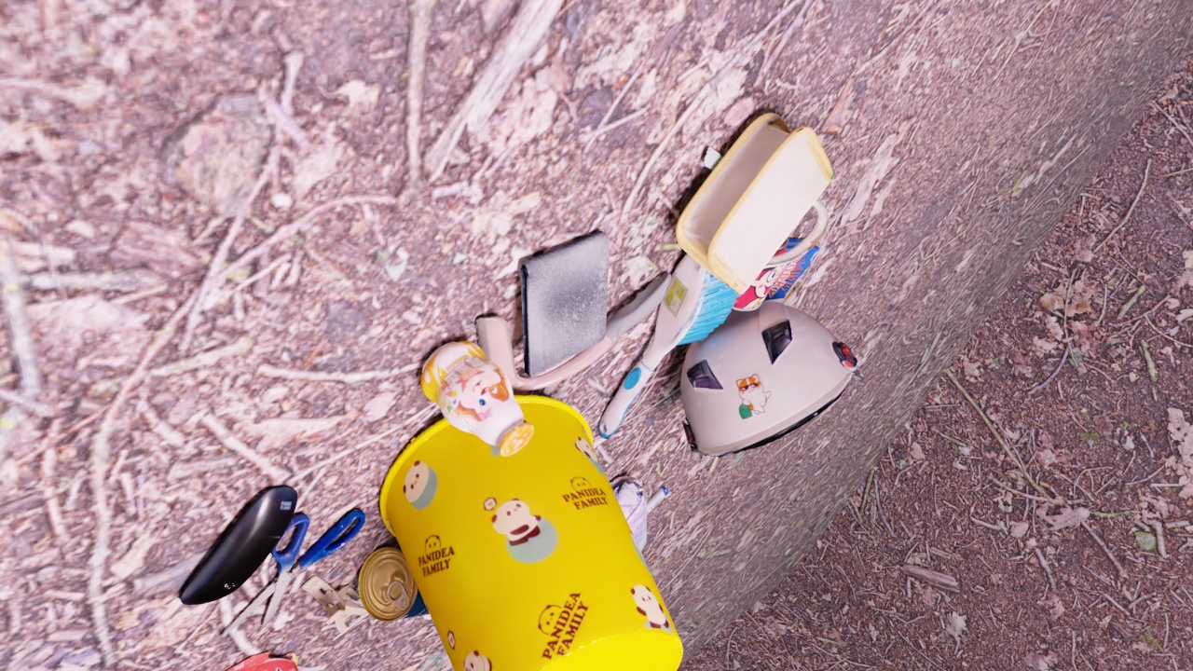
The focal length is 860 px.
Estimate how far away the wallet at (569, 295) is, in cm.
78.8
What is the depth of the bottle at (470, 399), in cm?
73.2
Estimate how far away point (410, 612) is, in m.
1.014
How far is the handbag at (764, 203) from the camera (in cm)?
88.3
